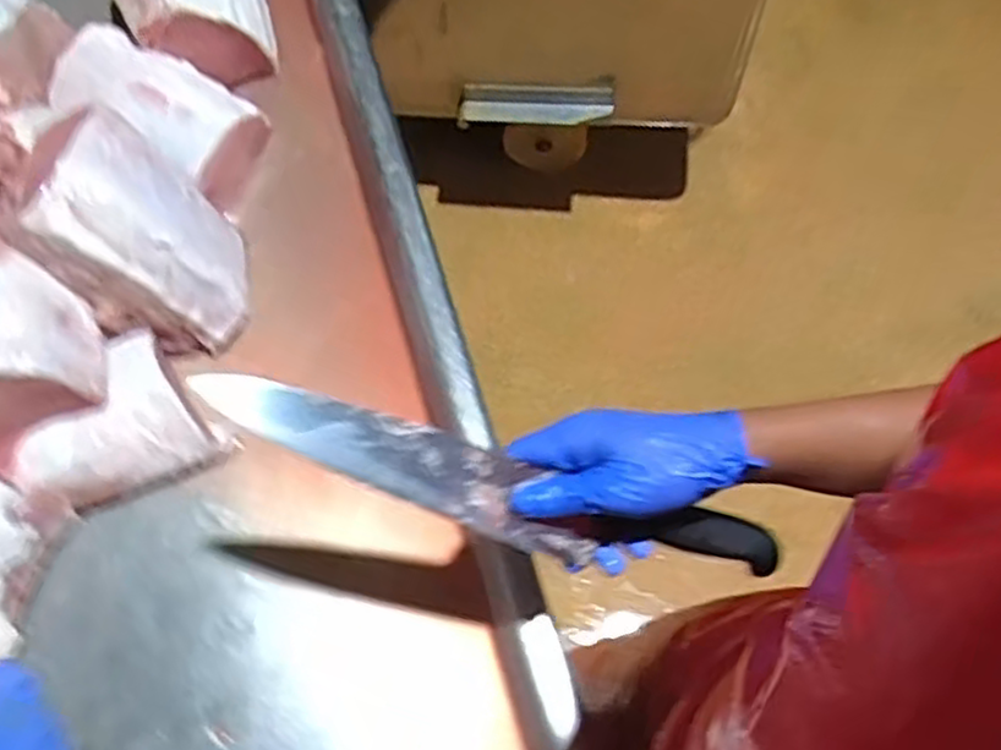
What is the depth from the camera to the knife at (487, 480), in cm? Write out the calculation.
Opposite edges: (187, 385), (780, 562)
True size across the view ≈ 36.6 cm
Size in pixels = sqrt((780 - 187)^2 + (562 - 385)^2) = 619 px
Focal length ≈ 860 px
Depth = focal length * true size / size in pixels = 860 * 36.6 / 619 = 50.8 cm
